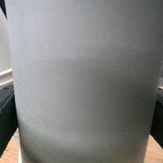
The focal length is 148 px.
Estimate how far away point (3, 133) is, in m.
0.070
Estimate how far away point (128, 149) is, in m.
0.065
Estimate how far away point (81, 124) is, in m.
0.057
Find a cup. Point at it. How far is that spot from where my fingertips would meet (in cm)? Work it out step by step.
Where the fingertips would meet: at (78, 89), depth ≈ 11.2 cm
Cup: at (86, 77), depth ≈ 5.2 cm
Forward = object depth - fingertip depth = 5.2 - 11.2 = -6.0 cm
Right of the fingertips ≈ -0.2 cm
Down from the fingertips ≈ -0.8 cm
Distance = √(forward² + right² + down²) = √((-6.0)² + (-0.2)² + (-0.8)²) = 6.1 cm
